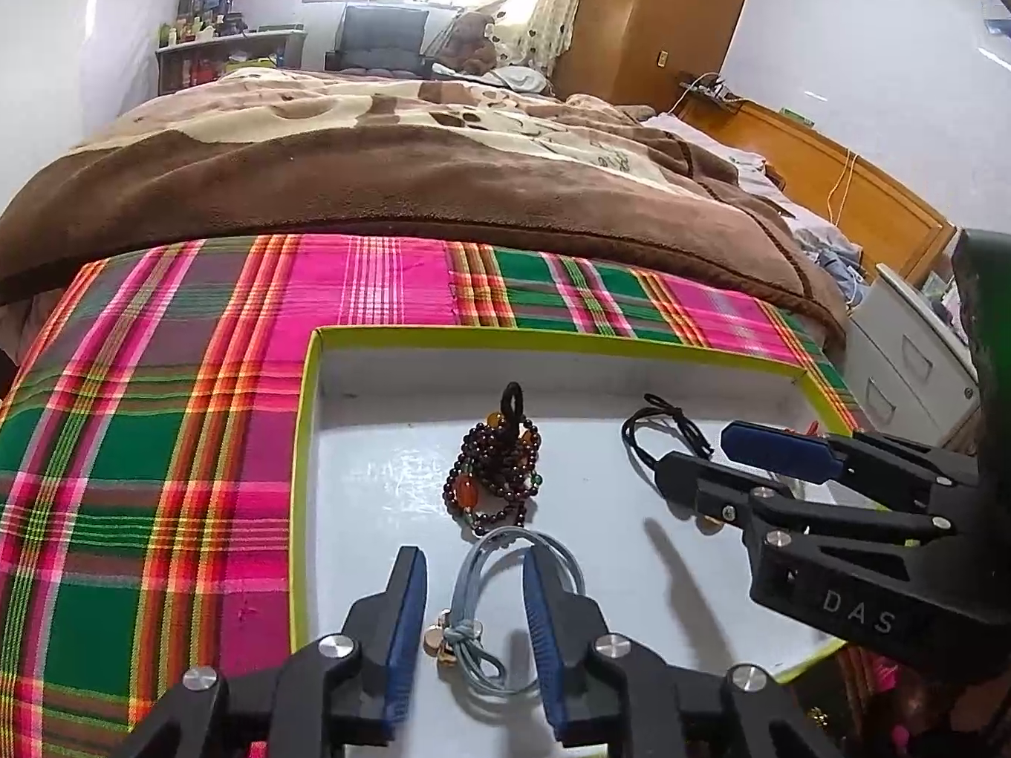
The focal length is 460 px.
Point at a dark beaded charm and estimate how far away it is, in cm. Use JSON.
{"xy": [498, 456], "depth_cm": 15.8}
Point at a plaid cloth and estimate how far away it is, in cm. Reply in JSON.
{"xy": [114, 551], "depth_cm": 11.6}
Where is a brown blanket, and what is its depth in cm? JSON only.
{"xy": [258, 148], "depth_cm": 46.6}
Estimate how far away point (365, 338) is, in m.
0.165
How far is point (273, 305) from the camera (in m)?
0.213
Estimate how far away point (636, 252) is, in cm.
60.1
